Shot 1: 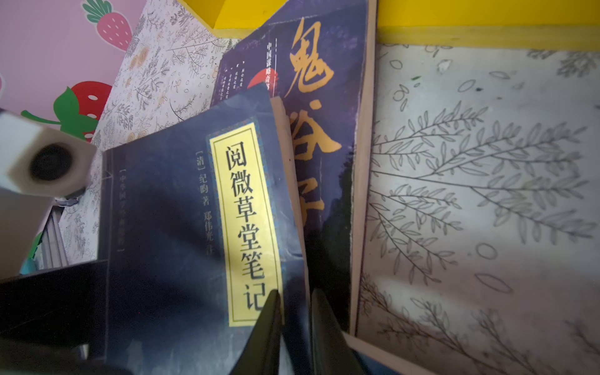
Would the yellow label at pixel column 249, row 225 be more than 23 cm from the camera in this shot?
no
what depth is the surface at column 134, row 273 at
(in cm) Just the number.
12.7
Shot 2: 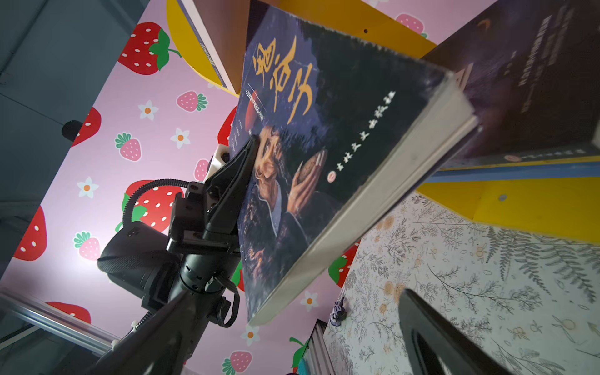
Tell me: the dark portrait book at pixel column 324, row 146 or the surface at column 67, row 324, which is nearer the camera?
dark portrait book at pixel column 324, row 146
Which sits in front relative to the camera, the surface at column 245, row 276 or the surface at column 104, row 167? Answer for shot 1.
surface at column 245, row 276
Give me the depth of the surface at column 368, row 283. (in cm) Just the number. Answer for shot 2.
51.7
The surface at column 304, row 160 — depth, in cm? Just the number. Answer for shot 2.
11.2
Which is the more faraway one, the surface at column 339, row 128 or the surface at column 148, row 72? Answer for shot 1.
surface at column 148, row 72
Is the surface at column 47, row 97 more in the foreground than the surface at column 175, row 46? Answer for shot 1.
no
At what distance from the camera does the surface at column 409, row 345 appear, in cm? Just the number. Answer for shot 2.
8.6
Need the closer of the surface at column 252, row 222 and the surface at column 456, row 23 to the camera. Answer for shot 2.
surface at column 252, row 222
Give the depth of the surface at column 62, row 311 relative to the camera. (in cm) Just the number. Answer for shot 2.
63.2
